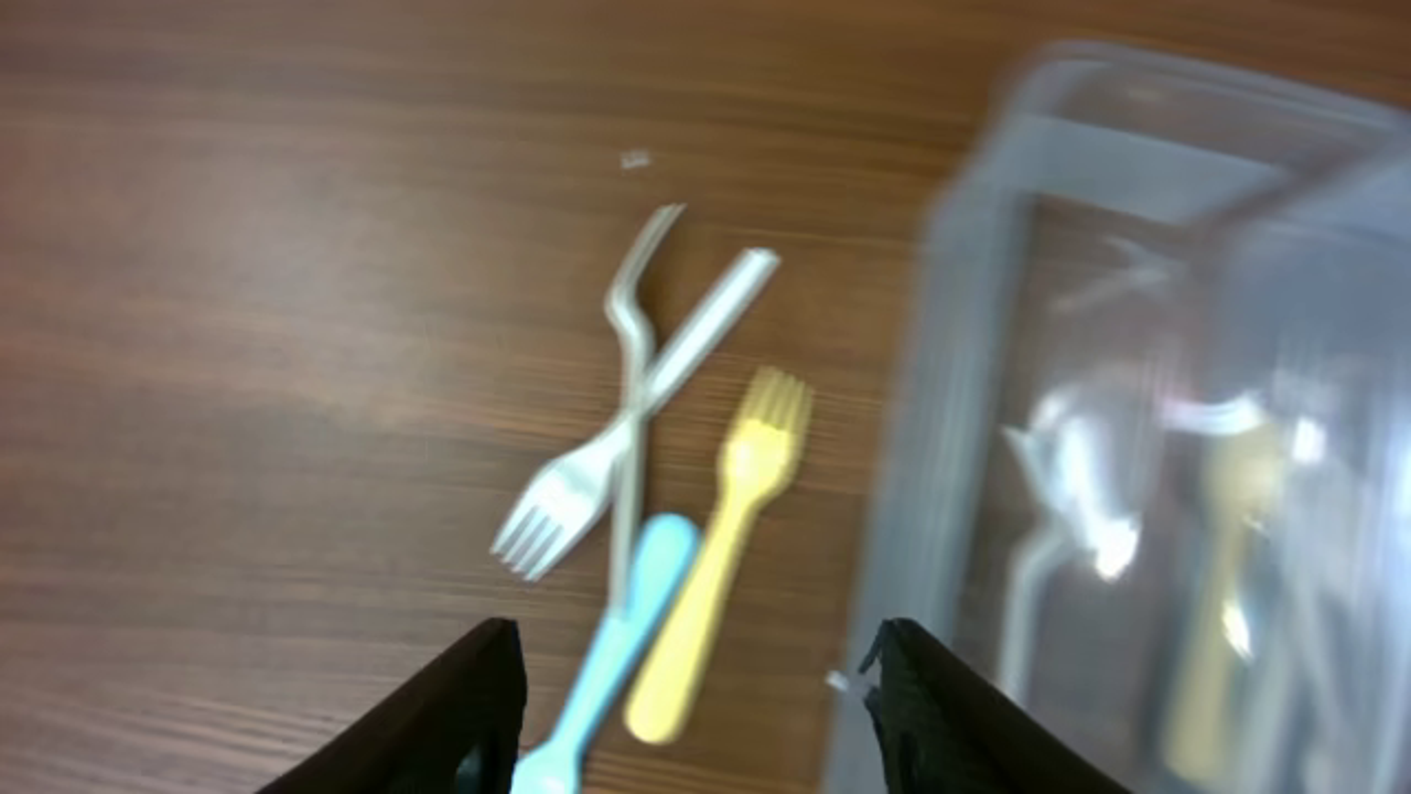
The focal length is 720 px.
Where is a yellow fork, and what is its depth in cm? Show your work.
Location: (761, 448)
Edge pixels: (643, 740), (792, 377)
Apparent span = √((792 - 643)² + (740 - 377)²) = 392 px
Actual span ≈ 16.0 cm
Distance = focal length × actual span / apparent span = 720 × 16.0 / 392 = 29.4 cm
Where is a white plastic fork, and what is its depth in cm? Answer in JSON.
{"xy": [561, 506], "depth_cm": 28.2}
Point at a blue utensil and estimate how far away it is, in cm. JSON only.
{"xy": [653, 576], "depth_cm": 29.1}
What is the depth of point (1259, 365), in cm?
31.3
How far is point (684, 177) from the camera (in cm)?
30.8
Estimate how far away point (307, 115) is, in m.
0.30
